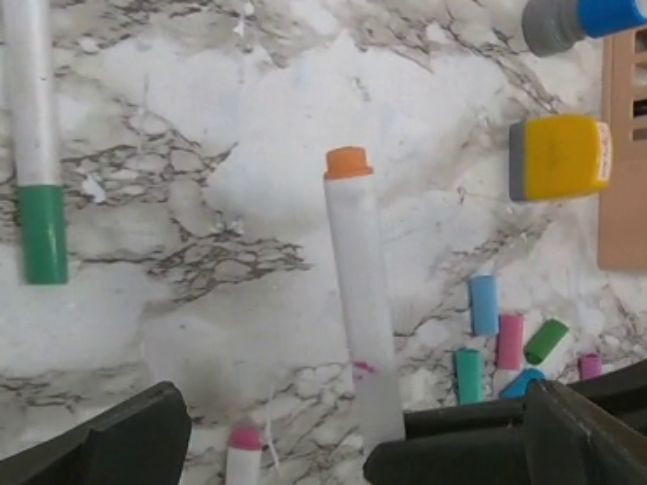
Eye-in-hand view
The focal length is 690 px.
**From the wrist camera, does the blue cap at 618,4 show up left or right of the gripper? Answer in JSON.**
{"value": "right"}

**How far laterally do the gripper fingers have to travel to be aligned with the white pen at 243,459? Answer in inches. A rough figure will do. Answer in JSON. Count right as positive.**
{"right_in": -2}

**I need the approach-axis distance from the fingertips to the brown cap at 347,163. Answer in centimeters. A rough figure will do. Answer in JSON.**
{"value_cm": 6}

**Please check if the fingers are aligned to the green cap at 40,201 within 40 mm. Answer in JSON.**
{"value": false}

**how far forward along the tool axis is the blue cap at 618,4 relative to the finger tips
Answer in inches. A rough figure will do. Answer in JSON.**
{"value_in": 10}

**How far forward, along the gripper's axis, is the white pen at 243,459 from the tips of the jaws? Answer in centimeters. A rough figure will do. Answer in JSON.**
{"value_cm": 4}

